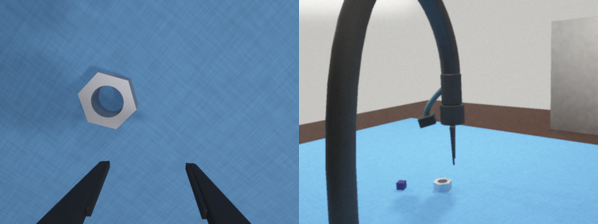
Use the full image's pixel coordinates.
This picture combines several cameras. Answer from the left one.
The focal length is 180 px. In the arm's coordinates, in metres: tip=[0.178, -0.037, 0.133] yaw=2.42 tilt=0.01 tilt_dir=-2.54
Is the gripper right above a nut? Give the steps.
Nut: at (95, 105)
Going straight down, the gripper lands at: (148, 130)
Offset right in the image: about -0.042 m
Offset up in the image: about 0.025 m
Image right, in the arm's axes = (cos(yaw), sin(yaw)) = (cos(2.42), sin(2.42)) = (-0.751, 0.661)
Image up, in the arm's axes = (-sin(yaw), cos(yaw)) = (-0.661, -0.751)
Move = offset right * image right + offset up * image up = -0.042 * (-0.751, 0.661) + 0.025 * (-0.661, -0.751) = (0.015, -0.047) m
Target = tip + move = (0.178, -0.037) + (0.015, -0.047) = (0.193, -0.084) m
Length of the move = sqrt(0.015^2 + (-0.047)^2) = 0.049 m
Lined up (within 0.02 m)? 0.049 >= 0.02, so no
